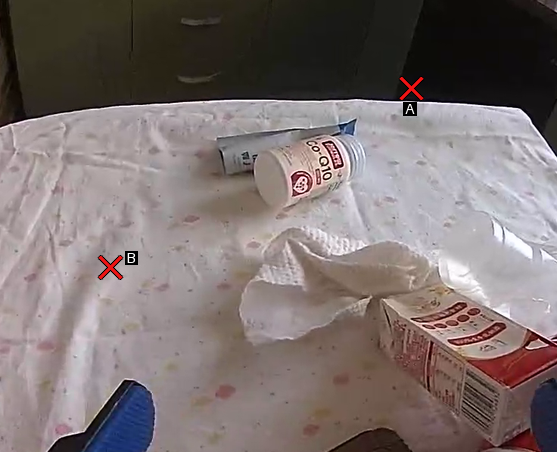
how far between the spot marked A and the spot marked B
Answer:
1393 millimeters
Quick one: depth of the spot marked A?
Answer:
1487 millimeters
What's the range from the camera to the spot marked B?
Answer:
311 millimeters
